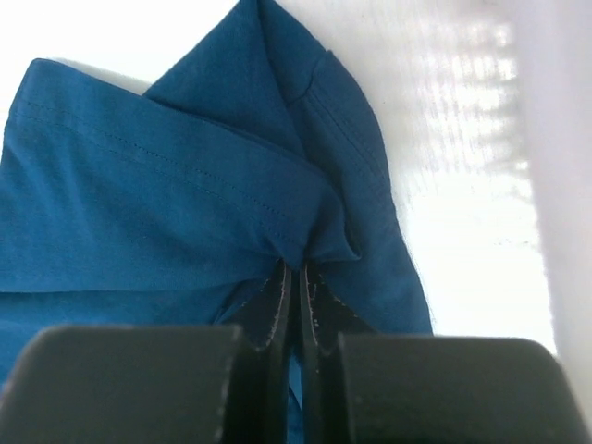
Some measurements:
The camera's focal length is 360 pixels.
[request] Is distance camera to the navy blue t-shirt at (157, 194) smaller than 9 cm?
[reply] Nope
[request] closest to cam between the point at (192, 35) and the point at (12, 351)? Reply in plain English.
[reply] The point at (192, 35) is closer.
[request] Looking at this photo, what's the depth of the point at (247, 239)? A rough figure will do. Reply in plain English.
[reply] Close to 15 cm.
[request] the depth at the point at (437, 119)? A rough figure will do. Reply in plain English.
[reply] Estimated at 16 cm.
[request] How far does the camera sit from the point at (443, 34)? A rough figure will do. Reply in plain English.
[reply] 15 cm from the camera.
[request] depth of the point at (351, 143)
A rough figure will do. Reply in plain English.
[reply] It's about 14 cm away.
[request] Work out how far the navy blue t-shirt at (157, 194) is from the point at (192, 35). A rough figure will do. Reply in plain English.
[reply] Best guess: 7 cm.
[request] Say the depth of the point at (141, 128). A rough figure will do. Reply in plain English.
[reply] Its depth is about 14 cm.
